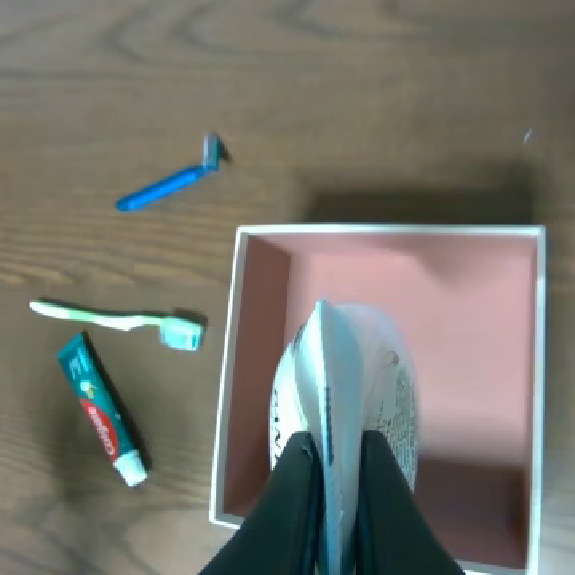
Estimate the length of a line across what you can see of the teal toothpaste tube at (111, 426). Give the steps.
Physical span ≈ 14.3 cm
Edges: (69, 342), (139, 482)
Span in pixels = √((139 − 69)² + (482 − 342)²) = 157 px
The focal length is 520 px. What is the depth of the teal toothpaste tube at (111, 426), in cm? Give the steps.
Depth = focal length × physical span / span in pixels = 520 × 14.3 / 157 = 47.4 cm
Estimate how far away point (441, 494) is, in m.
0.366
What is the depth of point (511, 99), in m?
0.393
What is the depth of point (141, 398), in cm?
45.2
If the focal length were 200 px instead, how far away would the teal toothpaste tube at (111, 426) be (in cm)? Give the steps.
Depth = focal length × physical span / span in pixels = 200 × 14.3 / 157 = 18.2 cm
